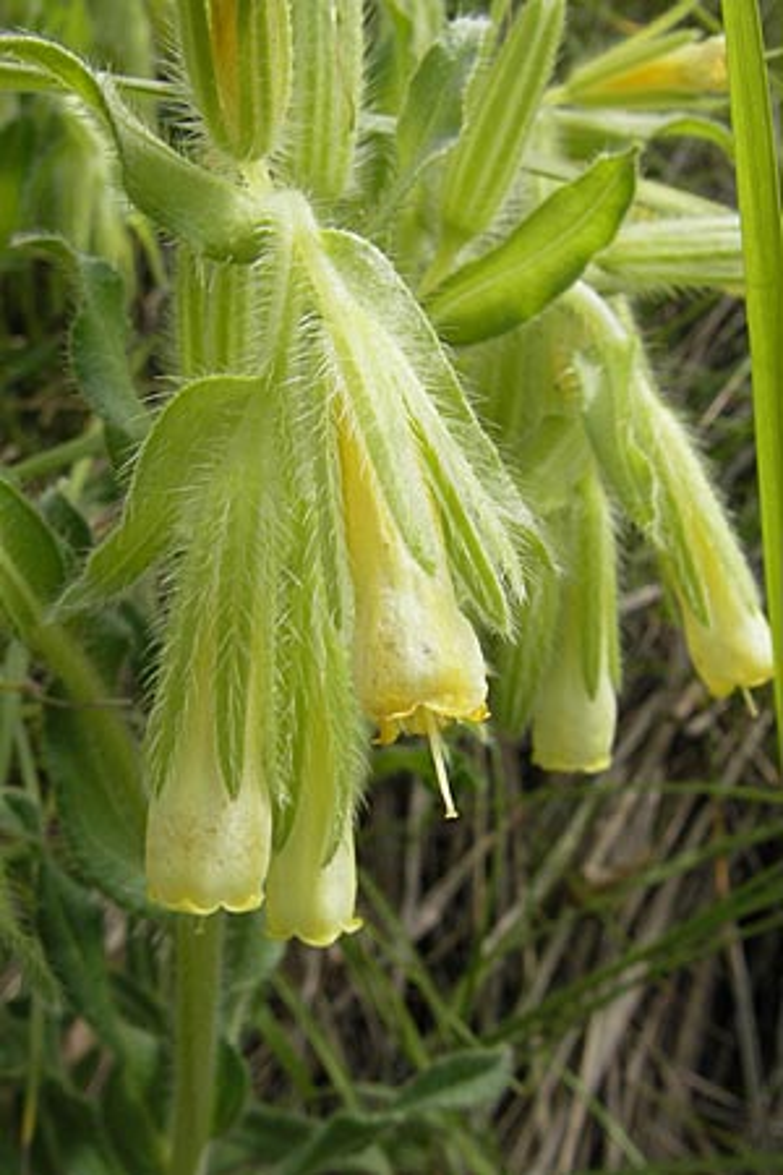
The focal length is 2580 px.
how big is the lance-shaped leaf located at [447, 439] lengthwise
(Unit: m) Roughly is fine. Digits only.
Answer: 0.02
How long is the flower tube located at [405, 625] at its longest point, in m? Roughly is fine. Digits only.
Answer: 0.02
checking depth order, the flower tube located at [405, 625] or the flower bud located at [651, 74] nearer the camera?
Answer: flower tube
